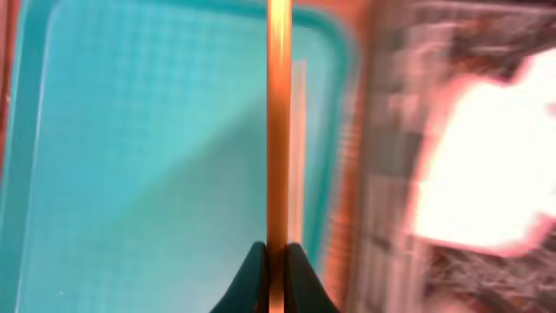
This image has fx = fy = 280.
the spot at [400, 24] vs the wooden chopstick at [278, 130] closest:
The wooden chopstick at [278, 130]
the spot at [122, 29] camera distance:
27.3 cm
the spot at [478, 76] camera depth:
27.0 cm
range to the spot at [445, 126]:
27.3 cm
